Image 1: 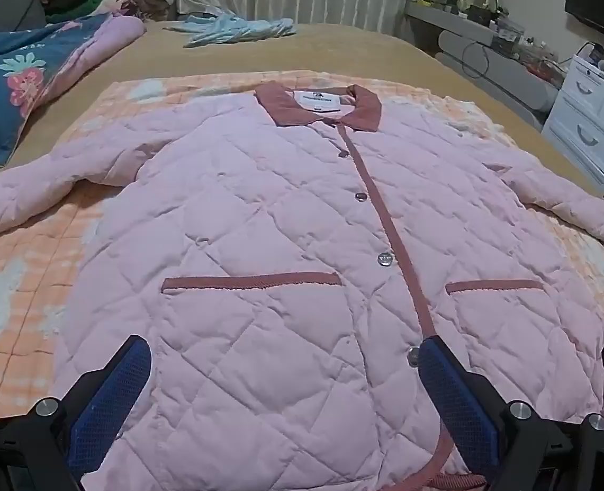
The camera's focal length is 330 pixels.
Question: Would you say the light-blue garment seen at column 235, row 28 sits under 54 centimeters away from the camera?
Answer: nope

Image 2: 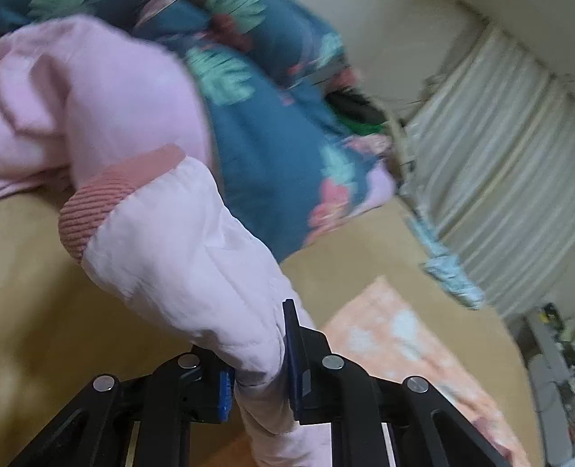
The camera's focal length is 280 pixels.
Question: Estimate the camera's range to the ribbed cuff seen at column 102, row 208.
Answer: approximately 6.2 centimeters

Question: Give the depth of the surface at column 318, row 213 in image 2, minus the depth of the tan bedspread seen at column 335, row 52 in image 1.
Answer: -54.3 centimeters

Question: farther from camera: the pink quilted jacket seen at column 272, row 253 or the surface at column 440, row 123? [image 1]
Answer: the surface at column 440, row 123

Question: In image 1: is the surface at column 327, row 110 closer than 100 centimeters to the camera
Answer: yep

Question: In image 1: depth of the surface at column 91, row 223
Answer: approximately 32.5 centimeters

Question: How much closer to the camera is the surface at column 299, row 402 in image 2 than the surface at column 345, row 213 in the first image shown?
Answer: 27.2 centimeters

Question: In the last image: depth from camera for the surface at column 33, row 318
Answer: approximately 15.6 centimeters

